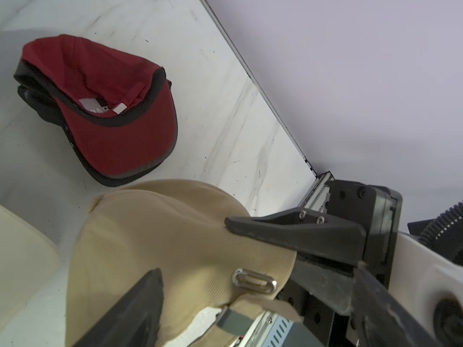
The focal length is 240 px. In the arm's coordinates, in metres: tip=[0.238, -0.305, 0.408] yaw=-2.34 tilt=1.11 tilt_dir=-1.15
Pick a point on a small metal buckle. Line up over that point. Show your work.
Small metal buckle: pixel (248, 280)
Spot straight below the gripper: (204, 287)
Offset right in the picture ≈ 0.021 m
Offset up in the picture ≈ 0.003 m
Picture right, in the arm's axes = (cos(yaw), sin(yaw)) = (cos(-2.34), sin(-2.34)) = (-0.696, -0.718)
Picture up, in the arm's axes = (-sin(yaw), cos(yaw)) = (0.718, -0.696)
Move = offset right × picture right + offset up × picture up = 0.021 × (-0.696, -0.718) + 0.003 × (0.718, -0.696) = (-0.012, -0.017) m
Goal = tip + move = (0.238, -0.305) + (-0.012, -0.017) = (0.226, -0.322) m
Distance to move = √((-0.012)² + (-0.017)²) = 0.021 m
Already lined up (within 0.02 m)? 0.021 ≥ 0.02, so no
